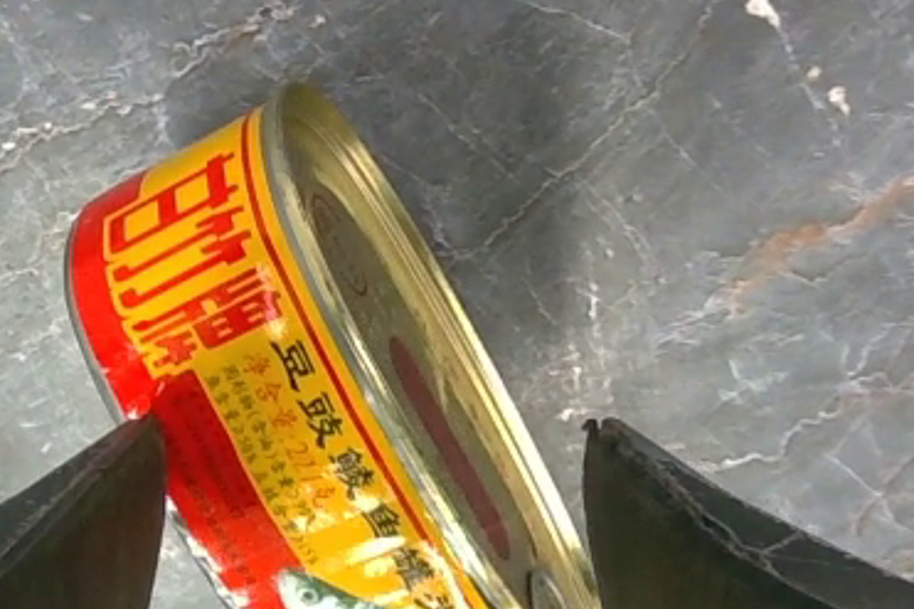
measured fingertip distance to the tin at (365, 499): 0.7 centimeters
